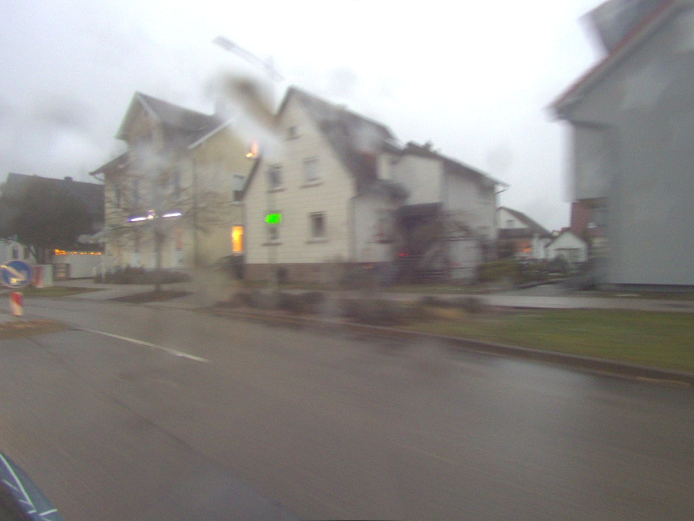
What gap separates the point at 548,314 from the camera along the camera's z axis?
977 cm

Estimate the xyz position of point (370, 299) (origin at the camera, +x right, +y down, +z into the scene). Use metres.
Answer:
(0.87, 1.36, 15.69)

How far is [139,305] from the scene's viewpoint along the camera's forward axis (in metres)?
17.7

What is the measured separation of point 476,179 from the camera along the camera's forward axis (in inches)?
1008

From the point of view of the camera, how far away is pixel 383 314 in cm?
1005

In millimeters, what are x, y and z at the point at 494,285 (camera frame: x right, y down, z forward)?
(5834, 929, 16961)

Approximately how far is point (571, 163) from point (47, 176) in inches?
580

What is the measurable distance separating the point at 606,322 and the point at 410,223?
608 inches

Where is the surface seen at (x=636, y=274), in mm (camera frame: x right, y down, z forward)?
(8791, 402, 12959)

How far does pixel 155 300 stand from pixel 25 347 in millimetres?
9723

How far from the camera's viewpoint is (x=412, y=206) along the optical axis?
76.3 feet

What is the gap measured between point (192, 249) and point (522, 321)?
2367cm

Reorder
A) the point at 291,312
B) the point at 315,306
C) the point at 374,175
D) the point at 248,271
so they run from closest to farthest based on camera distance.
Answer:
the point at 315,306 → the point at 291,312 → the point at 374,175 → the point at 248,271

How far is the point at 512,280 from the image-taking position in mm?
16652

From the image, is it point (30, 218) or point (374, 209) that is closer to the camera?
point (374, 209)

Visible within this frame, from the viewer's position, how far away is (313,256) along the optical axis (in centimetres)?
2202

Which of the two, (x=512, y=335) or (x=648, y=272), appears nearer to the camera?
(x=512, y=335)

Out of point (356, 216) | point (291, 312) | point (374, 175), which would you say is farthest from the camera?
point (374, 175)

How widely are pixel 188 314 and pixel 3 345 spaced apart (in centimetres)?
589

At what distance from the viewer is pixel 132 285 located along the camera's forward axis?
2798 centimetres

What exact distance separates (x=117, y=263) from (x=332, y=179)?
2128cm

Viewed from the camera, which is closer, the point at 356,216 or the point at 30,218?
the point at 356,216

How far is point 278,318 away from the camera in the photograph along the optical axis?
39.0 ft
